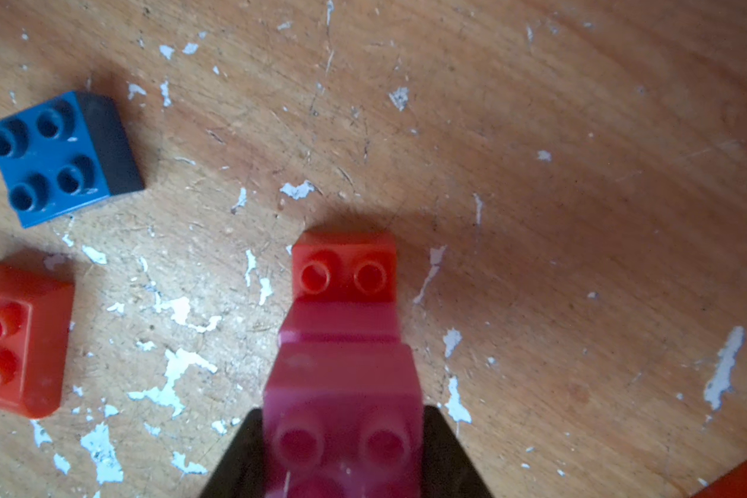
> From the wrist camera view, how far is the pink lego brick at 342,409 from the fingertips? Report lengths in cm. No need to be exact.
Approx. 3 cm
